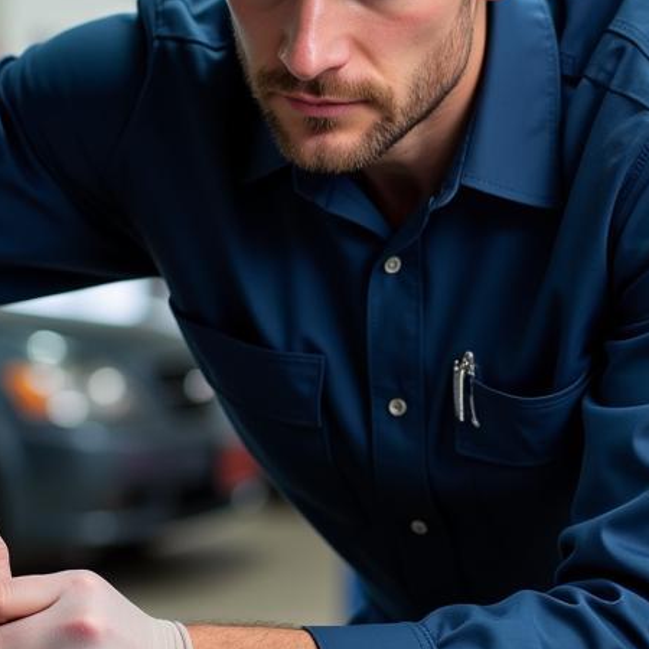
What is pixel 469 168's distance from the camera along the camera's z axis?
148 cm

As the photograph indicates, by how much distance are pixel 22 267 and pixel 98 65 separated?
0.67 ft

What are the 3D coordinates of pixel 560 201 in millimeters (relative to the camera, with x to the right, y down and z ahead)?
(189, -99, 1479)

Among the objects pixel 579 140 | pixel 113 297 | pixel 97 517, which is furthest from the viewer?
pixel 113 297

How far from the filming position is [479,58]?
1530 millimetres

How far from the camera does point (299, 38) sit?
1.31 meters

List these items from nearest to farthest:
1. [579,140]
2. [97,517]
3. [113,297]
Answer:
[579,140]
[97,517]
[113,297]

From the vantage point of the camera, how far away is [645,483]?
4.07ft

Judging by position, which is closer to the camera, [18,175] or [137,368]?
[18,175]

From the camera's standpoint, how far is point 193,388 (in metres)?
5.34

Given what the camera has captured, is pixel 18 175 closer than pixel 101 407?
Yes

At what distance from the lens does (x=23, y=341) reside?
4901 millimetres

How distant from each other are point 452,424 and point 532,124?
0.83 ft

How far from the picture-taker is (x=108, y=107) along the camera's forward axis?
5.36 ft

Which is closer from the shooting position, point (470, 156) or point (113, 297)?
point (470, 156)

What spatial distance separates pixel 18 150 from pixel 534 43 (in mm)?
481

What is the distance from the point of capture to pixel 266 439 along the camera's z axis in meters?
1.60

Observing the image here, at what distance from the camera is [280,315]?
5.11 ft

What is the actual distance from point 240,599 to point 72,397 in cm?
79

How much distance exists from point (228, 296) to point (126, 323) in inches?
149

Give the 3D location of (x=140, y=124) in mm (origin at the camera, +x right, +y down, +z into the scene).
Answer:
(-162, -176, 1608)

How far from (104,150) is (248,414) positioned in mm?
269

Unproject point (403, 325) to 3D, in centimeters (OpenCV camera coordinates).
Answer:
(6, 0, 150)
